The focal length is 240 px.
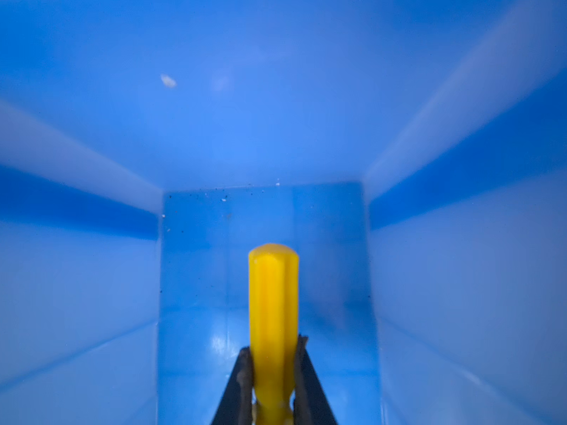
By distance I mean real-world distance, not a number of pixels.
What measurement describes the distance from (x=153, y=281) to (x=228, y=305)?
0.045m

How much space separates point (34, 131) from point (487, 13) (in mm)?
113

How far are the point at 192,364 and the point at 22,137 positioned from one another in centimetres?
12.5

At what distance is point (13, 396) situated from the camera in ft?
0.207

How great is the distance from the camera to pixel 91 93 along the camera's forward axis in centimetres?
5.9

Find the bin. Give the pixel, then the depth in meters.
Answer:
(50, 275), 0.074 meters

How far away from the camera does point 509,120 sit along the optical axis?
50 mm

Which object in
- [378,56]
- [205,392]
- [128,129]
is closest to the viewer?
[378,56]

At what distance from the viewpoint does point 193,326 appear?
0.136 m

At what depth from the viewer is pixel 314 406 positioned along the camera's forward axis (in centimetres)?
6.1

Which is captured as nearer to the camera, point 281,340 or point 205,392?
point 281,340

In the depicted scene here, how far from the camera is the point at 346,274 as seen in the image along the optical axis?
0.456 ft

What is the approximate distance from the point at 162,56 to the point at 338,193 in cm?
11.2

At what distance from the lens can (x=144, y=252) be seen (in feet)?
0.411

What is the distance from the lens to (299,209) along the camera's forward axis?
144 millimetres

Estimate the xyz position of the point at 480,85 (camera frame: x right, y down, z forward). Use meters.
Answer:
(0.042, -0.026, 0.054)

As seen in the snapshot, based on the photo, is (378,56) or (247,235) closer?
(378,56)

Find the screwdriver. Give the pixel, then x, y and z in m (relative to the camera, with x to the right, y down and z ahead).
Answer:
(273,294), at (-0.004, 0.027, 0.081)

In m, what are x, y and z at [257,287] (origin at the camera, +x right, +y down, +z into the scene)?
(-0.009, 0.025, 0.082)
